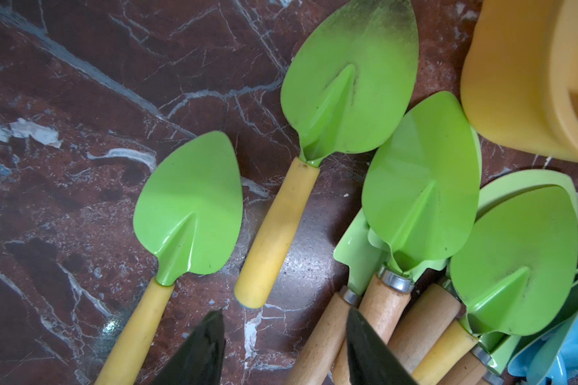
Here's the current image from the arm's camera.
The answer for where the green shovel located at (189, 207) is vertically in the image relative to the yellow bin located at (532, 69) is down.
With respect to the green shovel located at (189, 207), the fingertips show up on the right side of the frame.
Horizontal move in the image needed to bring the yellow bin located at (532, 69) to the green shovel located at (189, 207): left.
the depth move for the yellow bin located at (532, 69) to reach the green shovel located at (189, 207), relative to the camera, is farther
